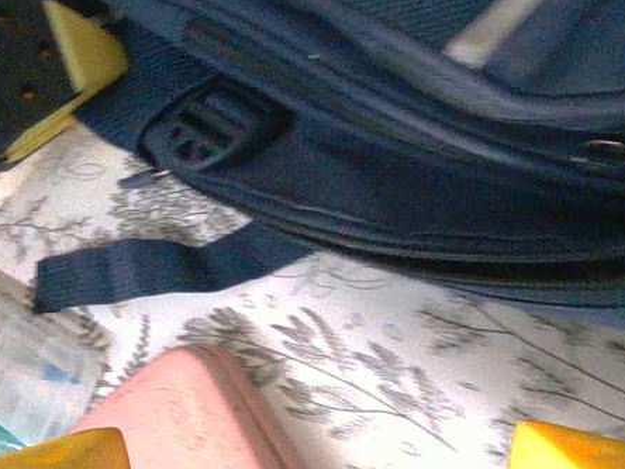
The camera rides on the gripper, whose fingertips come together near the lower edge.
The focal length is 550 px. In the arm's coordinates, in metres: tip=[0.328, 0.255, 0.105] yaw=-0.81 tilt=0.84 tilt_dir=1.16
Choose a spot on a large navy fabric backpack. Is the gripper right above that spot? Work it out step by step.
Large navy fabric backpack: at (494, 103)
Going straight down, the gripper lands at: (430, 437)
Error right in the image ≈ 0.034 m
Error up in the image ≈ 0.077 m
Image right, in the arm's axes = (cos(yaw), sin(yaw)) = (cos(-0.81), sin(-0.81)) = (0.689, -0.724)
Image up, in the arm's axes = (-sin(yaw), cos(yaw)) = (0.724, 0.689)
Move = error right · image right + error up · image up = 0.034 · (0.689, -0.724) + 0.077 · (0.724, 0.689) = (0.079, 0.028) m
New position = tip + move = (0.328, 0.255) + (0.079, 0.028) = (0.407, 0.283) m
Distance to move = √(0.079² + 0.028²) = 0.084 m
Lined up (within 0.02 m)? 0.084 ≥ 0.02, so no
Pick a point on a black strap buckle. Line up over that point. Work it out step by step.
Black strap buckle: at (225, 119)
Going straight down, the gripper lands at: (430, 437)
Error right in the image ≈ -0.056 m
Error up in the image ≈ 0.107 m
Image right, in the arm's axes = (cos(yaw), sin(yaw)) = (cos(-0.81), sin(-0.81)) = (0.689, -0.724)
Image up, in the arm's axes = (-sin(yaw), cos(yaw)) = (0.724, 0.689)
Move = error right · image right + error up · image up = -0.056 · (0.689, -0.724) + 0.107 · (0.724, 0.689) = (0.039, 0.114) m
New position = tip + move = (0.328, 0.255) + (0.039, 0.114) = (0.367, 0.369) m
Distance to move = √(0.039² + 0.114²) = 0.120 m
Lined up before moving (within 0.02 m)? 0.120 ≥ 0.02, so no
